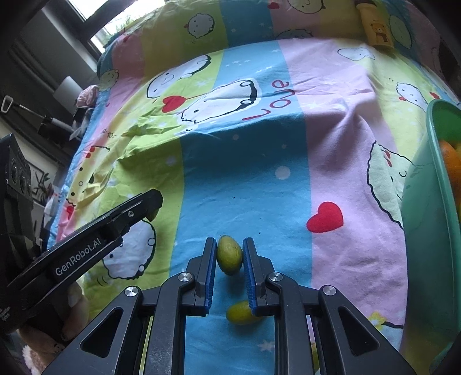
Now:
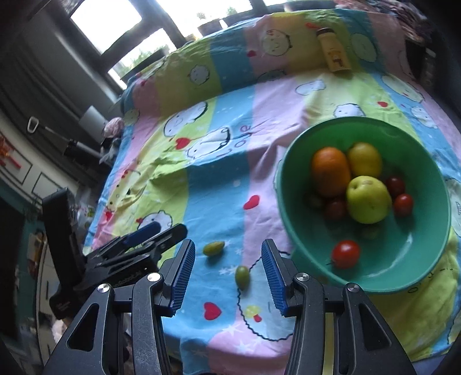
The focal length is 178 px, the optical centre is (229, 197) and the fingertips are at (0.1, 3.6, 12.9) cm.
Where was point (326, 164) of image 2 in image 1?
[457, 170]
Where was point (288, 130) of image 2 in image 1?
[365, 96]
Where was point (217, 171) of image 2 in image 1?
[243, 147]
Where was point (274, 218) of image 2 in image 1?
[385, 262]
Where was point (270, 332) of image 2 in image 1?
out of view
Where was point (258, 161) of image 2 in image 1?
[327, 137]
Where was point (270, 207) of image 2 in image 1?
[375, 238]
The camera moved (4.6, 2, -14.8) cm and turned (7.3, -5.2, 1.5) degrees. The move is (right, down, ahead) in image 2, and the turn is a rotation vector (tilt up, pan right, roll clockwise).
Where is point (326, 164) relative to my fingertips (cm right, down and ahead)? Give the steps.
In image 1: (457, 170)
Lens distortion: too large to triangulate
Depth: about 17.6 cm
Right of the camera: about 10.9 cm
Down from the camera: about -3.7 cm
From the fingertips = (right, down, depth) - fingertips = (10.9, -3.7, 17.6) - (0.1, 3.6, 12.9) = (10.8, -7.3, 4.7) cm
Would the fingertips close on that exact spot? no
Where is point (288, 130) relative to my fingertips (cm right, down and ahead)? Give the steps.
In image 1: (365, 96)
Lens distortion: too large to triangulate
Depth: about 26.6 cm
Right of the camera: about 9.8 cm
Down from the camera: about -11.0 cm
From the fingertips = (right, down, depth) - fingertips = (9.8, -11.0, 26.6) - (0.1, 3.6, 12.9) = (9.7, -14.6, 13.7) cm
Would the fingertips close on that exact spot? no
